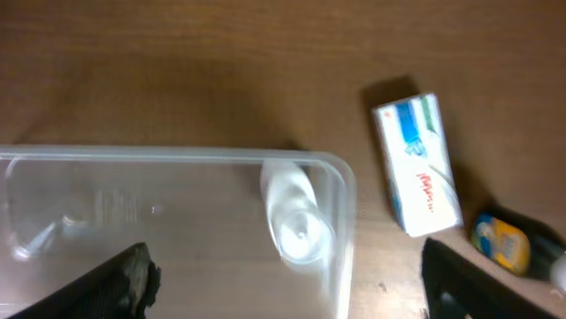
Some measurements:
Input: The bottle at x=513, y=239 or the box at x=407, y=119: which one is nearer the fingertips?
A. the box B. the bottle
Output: A
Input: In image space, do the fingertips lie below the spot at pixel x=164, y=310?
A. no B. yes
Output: A
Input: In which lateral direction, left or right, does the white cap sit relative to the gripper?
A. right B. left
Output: A
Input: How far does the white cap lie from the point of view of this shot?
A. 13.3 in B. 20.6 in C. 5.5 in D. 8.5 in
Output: D
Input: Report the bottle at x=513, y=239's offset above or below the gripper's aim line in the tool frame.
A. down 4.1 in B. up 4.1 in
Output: A
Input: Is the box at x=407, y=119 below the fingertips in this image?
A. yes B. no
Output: B
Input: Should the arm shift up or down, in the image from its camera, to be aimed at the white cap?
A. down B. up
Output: A
